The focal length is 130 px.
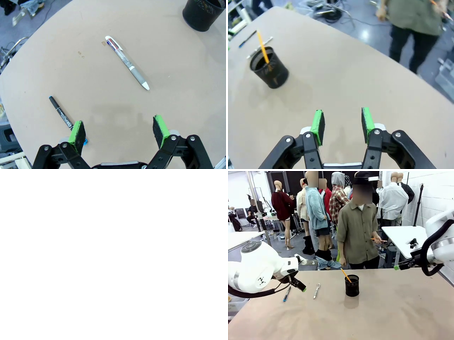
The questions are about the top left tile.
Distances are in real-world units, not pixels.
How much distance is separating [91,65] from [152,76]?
0.13m

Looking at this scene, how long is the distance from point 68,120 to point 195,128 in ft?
0.88

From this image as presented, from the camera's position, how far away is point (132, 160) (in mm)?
231

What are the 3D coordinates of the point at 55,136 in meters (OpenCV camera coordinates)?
(-0.135, 0.117, 0.264)

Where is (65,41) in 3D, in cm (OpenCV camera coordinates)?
(-11.6, -10.9, 28.5)

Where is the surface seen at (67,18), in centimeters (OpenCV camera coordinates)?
(-11.9, -18.1, 29.3)

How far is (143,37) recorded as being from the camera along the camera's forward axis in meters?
0.25

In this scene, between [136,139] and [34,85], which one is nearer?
[136,139]

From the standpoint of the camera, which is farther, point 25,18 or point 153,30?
point 25,18

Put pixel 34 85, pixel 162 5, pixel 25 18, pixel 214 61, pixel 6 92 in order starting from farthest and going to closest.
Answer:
pixel 25 18
pixel 6 92
pixel 34 85
pixel 162 5
pixel 214 61

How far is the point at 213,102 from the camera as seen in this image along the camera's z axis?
0.21 metres

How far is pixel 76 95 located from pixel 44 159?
196 mm

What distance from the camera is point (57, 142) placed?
262mm

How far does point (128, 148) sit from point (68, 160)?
0.19 m

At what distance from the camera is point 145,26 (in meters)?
0.26

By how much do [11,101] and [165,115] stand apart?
1.377 ft

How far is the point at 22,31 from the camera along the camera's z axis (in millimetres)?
1467

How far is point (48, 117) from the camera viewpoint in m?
0.27

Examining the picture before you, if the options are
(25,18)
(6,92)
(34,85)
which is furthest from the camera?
(25,18)

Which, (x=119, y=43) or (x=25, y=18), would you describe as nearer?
(x=119, y=43)

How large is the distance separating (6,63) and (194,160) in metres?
2.10

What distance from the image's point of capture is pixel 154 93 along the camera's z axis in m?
0.24

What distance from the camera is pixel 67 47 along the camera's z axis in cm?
28.1
